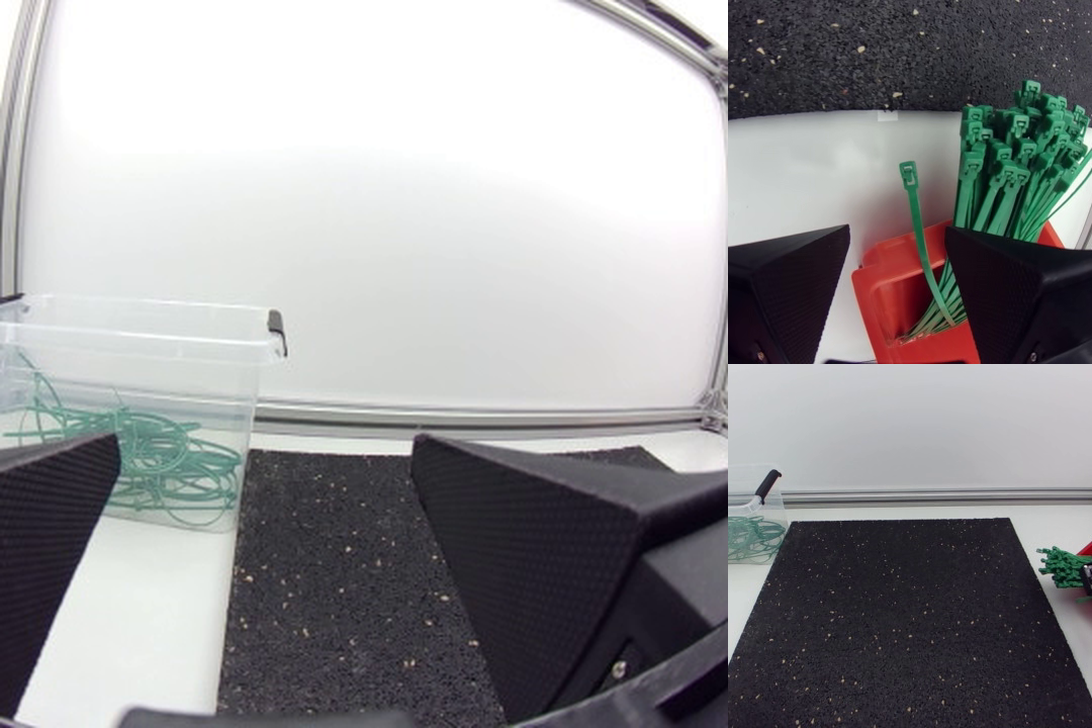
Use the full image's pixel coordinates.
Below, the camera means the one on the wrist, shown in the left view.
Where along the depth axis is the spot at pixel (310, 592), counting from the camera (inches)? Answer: Roughly 11.8 in.
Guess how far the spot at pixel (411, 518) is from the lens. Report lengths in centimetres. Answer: Roughly 41.8 cm.
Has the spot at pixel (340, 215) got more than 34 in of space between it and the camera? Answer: No.
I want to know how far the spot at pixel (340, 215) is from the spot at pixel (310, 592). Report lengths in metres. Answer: Roughly 0.467 m.
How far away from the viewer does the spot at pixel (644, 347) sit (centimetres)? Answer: Roughly 75.8 cm.
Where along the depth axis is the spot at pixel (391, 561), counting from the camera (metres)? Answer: Roughly 0.350 m.
